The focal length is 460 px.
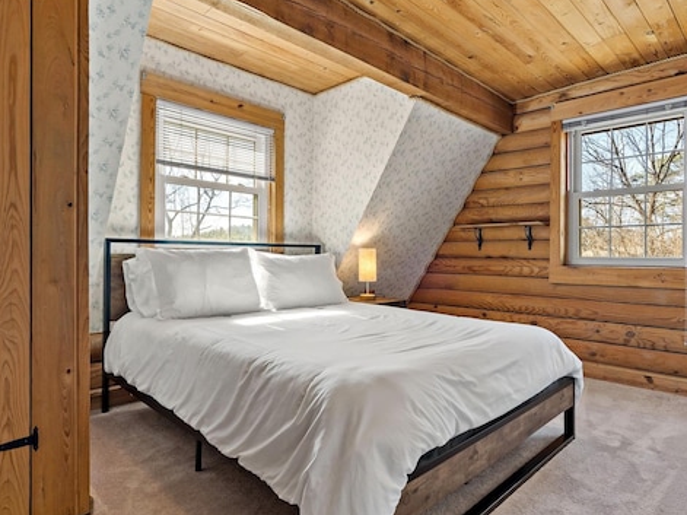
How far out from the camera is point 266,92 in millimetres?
3917

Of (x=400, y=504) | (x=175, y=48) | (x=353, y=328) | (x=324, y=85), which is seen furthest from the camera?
(x=324, y=85)

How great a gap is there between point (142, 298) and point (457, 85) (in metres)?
2.67

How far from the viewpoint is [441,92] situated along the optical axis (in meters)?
3.29

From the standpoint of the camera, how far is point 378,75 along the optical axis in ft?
9.64

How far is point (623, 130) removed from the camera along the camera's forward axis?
3514mm

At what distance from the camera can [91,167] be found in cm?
276

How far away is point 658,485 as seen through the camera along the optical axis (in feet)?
6.21

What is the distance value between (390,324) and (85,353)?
1.42 metres

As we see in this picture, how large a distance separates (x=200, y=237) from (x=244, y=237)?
0.36 meters

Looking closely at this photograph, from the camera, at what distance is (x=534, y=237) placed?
12.9 ft

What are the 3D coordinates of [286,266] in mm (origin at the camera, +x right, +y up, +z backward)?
(-408, -68, -3412)

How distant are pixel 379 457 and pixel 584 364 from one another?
3019mm

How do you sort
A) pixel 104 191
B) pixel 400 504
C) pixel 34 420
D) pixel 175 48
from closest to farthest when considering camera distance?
pixel 400 504, pixel 34 420, pixel 104 191, pixel 175 48

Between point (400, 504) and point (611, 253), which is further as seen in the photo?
point (611, 253)

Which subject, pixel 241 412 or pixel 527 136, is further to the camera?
pixel 527 136

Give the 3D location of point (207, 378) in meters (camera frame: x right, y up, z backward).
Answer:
(-0.57, -0.52, -2.00)

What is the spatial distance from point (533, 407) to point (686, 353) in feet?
6.32

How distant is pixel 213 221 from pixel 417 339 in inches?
87.0

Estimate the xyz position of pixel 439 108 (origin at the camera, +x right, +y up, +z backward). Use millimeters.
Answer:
(749, 1141, -3474)

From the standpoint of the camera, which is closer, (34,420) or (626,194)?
(34,420)

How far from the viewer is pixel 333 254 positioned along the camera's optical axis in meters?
4.20

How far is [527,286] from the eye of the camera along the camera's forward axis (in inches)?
157
